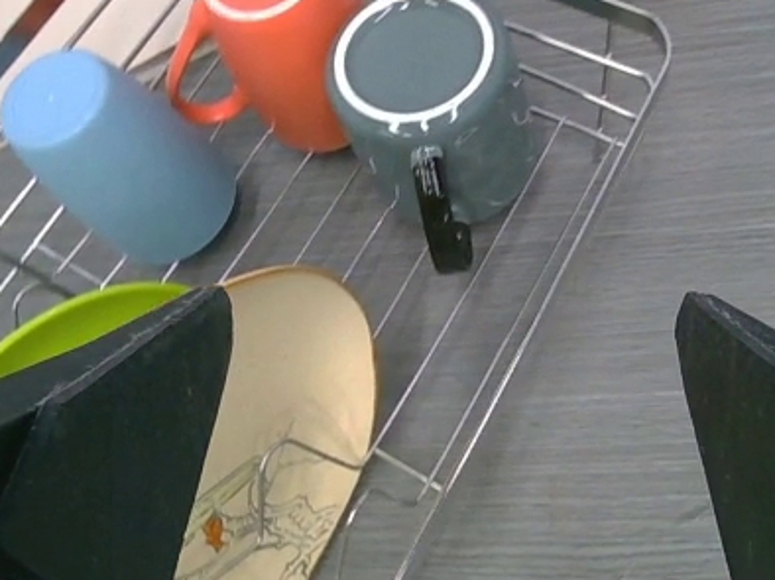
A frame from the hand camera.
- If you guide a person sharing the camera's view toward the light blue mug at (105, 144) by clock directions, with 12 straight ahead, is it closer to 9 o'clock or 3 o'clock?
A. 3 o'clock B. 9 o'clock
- B.
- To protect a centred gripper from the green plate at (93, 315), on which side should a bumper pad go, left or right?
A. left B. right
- A.
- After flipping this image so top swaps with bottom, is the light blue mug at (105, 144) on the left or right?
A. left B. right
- A.
